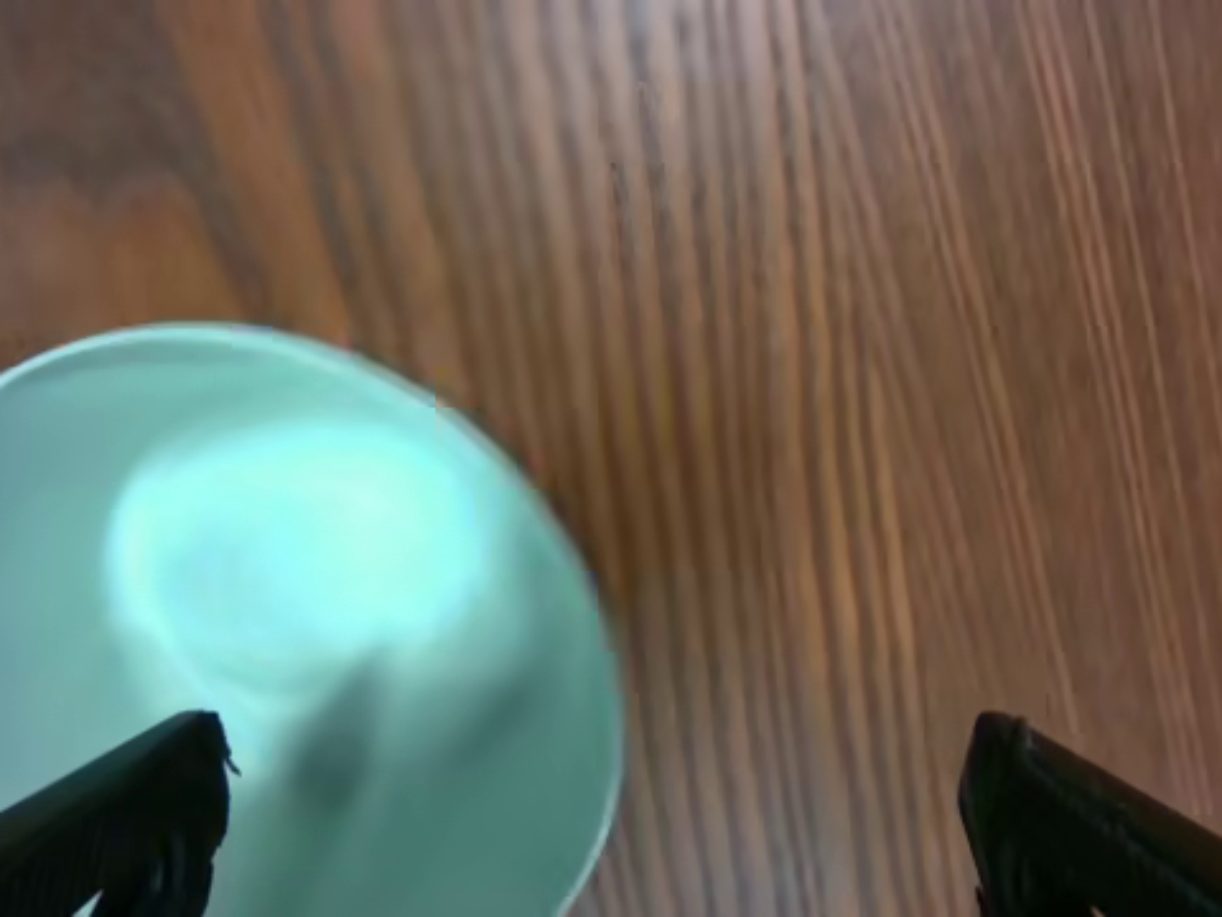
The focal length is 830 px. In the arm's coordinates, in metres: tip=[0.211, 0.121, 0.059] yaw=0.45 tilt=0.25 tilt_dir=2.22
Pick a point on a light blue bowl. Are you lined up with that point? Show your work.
Light blue bowl: pixel (199, 523)
Where the gripper would land: (616, 552)
Error right in the image ≈ -0.085 m
Error up in the image ≈ 0.006 m
Image right, in the arm's axes = (cos(yaw), sin(yaw)) = (cos(0.45), sin(0.45)) = (0.900, 0.435)
Image up, in the arm's axes = (-sin(yaw), cos(yaw)) = (-0.435, 0.900)
Move = error right × image right + error up × image up = -0.085 × (0.900, 0.435) + 0.006 × (-0.435, 0.900) = (-0.079, -0.032) m
Goal = tip + move = (0.211, 0.121) + (-0.079, -0.032) = (0.132, 0.089) m
Distance to move = √((-0.079)² + (-0.032)²) = 0.085 m
Lined up (within 0.02 m)? 0.085 ≥ 0.02, so no
